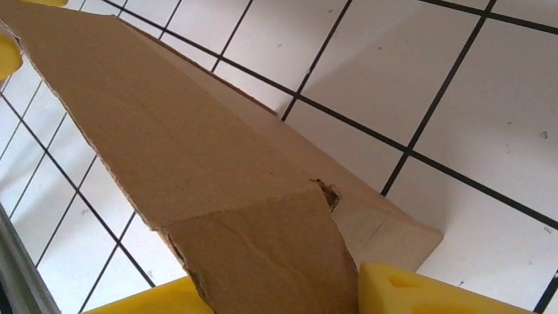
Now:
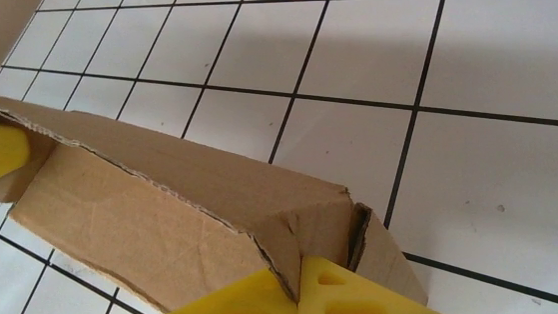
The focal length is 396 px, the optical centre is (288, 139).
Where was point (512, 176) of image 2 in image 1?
out of view
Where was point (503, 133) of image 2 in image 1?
out of view
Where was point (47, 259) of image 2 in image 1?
hidden
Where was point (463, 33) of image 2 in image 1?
out of view
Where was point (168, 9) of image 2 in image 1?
out of view
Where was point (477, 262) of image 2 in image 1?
[500, 182]
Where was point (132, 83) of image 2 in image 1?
out of view
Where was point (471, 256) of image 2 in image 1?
[496, 175]
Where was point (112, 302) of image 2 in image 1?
hidden
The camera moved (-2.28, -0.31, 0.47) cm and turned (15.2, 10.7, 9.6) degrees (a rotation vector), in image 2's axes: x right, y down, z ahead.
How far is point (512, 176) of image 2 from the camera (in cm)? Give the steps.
Match in image 1: out of view, so can't triangulate
Depth ≈ 23.4 cm
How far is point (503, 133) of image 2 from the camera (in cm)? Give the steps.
Match in image 1: out of view, so can't triangulate
Depth ≈ 24.5 cm
